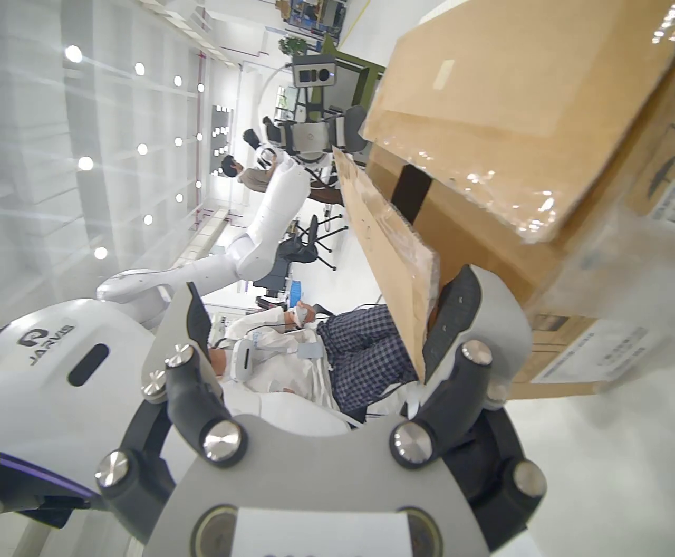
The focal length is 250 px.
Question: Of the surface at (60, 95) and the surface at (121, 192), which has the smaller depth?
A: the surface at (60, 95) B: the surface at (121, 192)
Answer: A

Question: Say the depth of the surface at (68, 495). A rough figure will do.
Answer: 1 ft

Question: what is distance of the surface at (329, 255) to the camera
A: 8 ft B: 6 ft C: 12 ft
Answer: C

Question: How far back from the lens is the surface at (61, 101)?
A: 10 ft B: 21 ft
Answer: A

